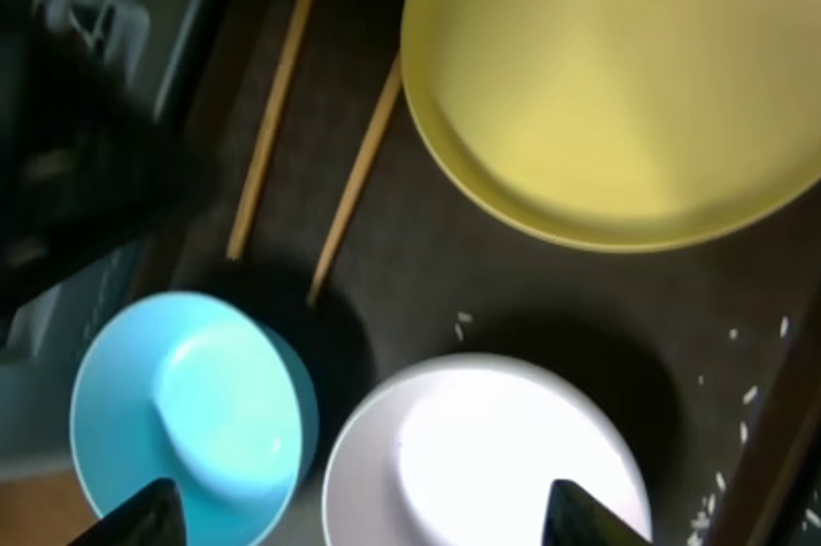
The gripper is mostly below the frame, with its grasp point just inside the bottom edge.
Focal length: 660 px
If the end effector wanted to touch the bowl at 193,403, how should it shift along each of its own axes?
Left: 3.3 in, down: 4.6 in, forward: 8.3 in.
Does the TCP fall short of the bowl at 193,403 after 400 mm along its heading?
No.
